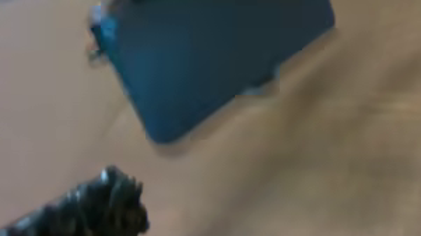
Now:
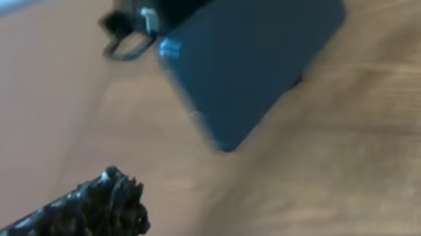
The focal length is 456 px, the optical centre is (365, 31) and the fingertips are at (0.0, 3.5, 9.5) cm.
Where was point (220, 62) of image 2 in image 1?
[172, 48]
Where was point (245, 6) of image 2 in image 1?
out of view
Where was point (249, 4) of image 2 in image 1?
out of view
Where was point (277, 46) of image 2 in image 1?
[247, 45]
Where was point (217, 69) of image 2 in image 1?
[167, 54]
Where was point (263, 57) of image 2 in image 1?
[227, 53]
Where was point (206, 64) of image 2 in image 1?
[154, 47]
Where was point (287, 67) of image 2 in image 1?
[256, 69]
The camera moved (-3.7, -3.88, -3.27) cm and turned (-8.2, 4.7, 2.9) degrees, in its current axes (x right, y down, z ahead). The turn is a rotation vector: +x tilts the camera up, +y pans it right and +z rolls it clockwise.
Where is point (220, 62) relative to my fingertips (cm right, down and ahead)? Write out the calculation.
In image 1: (172, 48)
Lens distortion: small
With the camera's turn undone = (172, 48) rotated by (8.2, -4.7, -2.9) degrees = (125, -7)
Shift in x = 125 - 220 = -95 px
Pixels from centre = 125 - 365 = -240 px
Depth = (focal length * move right - pixels from centre * move ahead) / shift = (456 * (-3.7) - (-240) * (-3.27)) / (-95) = (-1687.2 - 784.8) / (-95) = -2472 / (-95) = 26.0 cm
Right of the camera = (x - centre x) * depth / focal length = (220 - 365) * 26.0 / 456 = -8.3 cm
Down from the camera = (y - centre y) * depth / focal length = (62 - 31) * 26.0 / 456 = 1.8 cm
From the fingertips = (right, down, depth) - fingertips = (-8.3, 1.8, 26.0) - (0.0, 3.5, 9.5) = (-8.3, -1.7, 16.5) cm
Between the fingers? no
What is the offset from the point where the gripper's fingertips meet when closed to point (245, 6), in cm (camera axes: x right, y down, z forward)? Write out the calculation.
In image 1: out of view, so can't triangulate
Estimated depth ~ 27.8 cm
Right of the camera = (x - centre x) * depth / focal length = (245 - 365) * 27.8 / 456 = -7.3 cm
Down from the camera = (y - centre y) * depth / focal length = (6 - 31) * 27.8 / 456 = -1.5 cm
From the fingertips = (right, down, depth) - fingertips = (-7.3, -1.5, 27.8) - (0.0, 3.5, 9.5) = (-7.3, -5.0, 18.3) cm
Between the fingers? no
